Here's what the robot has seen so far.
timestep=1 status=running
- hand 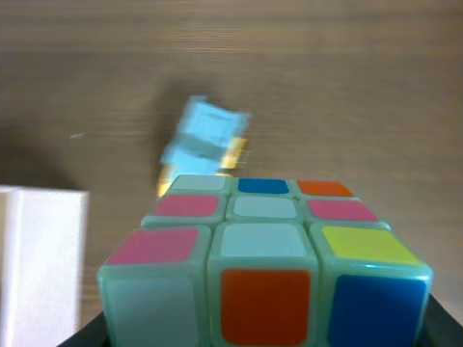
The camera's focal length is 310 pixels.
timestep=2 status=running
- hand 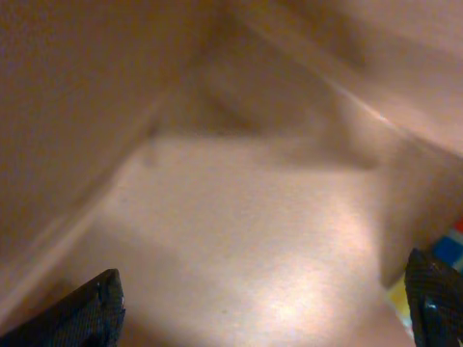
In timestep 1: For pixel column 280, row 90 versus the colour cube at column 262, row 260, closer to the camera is the colour cube at column 262, row 260.
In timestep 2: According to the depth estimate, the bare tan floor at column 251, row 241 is 13.4 cm from the camera.
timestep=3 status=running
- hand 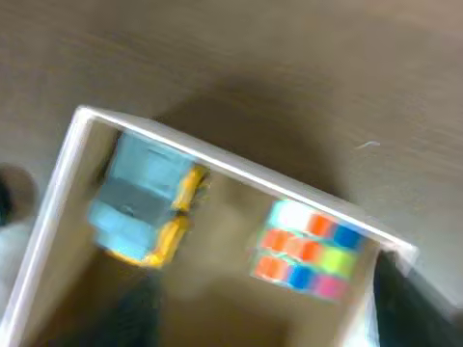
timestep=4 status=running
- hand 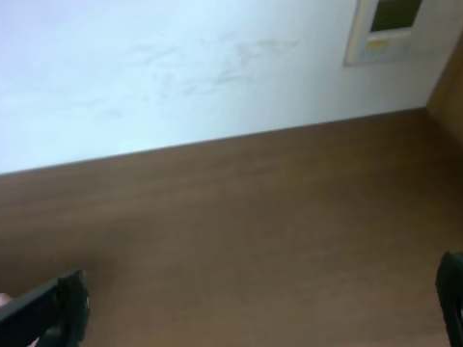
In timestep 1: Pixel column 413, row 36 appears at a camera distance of 34.5 cm.
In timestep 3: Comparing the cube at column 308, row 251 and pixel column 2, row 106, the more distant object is pixel column 2, row 106.
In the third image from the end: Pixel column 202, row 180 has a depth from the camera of 13.1 cm.
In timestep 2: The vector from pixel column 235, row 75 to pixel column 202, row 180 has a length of 4.4 cm.
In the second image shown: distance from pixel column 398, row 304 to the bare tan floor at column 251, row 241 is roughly 7.0 cm
